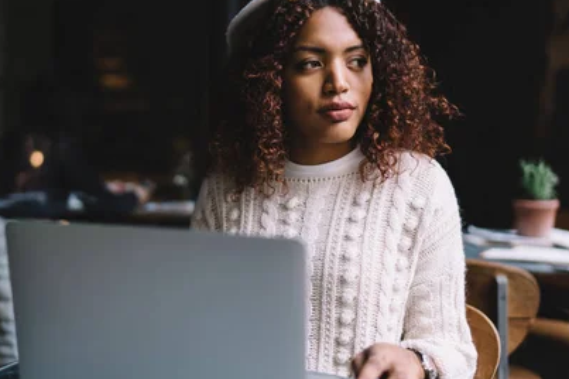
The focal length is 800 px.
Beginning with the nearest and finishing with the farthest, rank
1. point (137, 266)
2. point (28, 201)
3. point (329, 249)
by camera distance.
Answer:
point (137, 266) → point (329, 249) → point (28, 201)

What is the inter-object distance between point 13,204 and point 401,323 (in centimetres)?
250

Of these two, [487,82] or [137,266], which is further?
[487,82]

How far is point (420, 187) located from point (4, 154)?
268cm

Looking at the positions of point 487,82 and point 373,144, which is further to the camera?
point 487,82

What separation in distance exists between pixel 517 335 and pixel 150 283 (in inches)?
63.1

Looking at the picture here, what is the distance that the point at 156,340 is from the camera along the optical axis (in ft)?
2.74

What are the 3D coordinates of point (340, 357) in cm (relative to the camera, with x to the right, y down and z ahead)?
(10, 30, 142)

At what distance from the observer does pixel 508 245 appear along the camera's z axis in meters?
2.79

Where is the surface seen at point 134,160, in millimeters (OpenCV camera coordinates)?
(-720, -139, 3828)

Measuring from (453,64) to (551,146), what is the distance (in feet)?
1.91

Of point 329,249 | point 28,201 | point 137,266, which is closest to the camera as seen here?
point 137,266

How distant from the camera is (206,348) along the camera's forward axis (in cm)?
82

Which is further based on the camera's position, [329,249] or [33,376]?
[329,249]

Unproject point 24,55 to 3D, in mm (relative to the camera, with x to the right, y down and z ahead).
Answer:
(-1252, -643, 3832)

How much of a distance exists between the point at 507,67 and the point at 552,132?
1.19 ft

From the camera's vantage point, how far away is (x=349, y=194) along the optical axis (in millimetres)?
1501

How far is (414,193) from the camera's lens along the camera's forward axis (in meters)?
1.46

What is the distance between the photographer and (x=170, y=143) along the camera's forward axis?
12.6 feet

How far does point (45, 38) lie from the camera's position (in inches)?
150

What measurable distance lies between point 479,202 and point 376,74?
2.41 meters

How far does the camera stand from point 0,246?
271 cm

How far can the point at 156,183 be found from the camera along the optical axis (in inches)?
151
